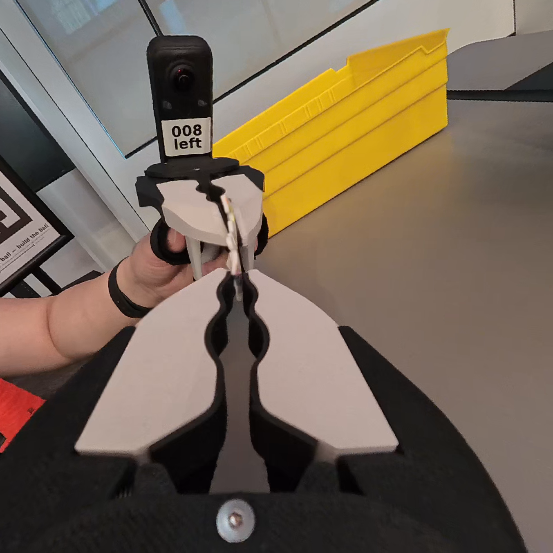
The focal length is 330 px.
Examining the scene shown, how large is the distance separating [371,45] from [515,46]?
2.54m

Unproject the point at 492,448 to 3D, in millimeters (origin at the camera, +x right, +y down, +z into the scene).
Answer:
(99, 81, 162)

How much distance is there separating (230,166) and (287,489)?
0.22 meters

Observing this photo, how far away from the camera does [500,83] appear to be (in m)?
0.48

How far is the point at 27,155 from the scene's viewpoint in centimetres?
115.2

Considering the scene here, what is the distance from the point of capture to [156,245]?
0.738 ft

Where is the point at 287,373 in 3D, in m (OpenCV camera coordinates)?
(0.002, 0.024, 0.080)

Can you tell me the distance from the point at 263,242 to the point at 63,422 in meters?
0.20

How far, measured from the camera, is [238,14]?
2434 millimetres

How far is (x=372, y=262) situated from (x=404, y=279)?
3.9 centimetres

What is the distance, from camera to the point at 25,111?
109.8 cm

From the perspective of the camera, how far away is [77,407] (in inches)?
2.62

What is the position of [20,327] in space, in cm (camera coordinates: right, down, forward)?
(-32.0, 6.4, 37.3)

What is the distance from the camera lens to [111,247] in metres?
2.62

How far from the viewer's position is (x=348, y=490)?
60 millimetres

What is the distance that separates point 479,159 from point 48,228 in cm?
89.9

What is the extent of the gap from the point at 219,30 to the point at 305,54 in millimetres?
651

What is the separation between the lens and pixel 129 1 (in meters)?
2.23
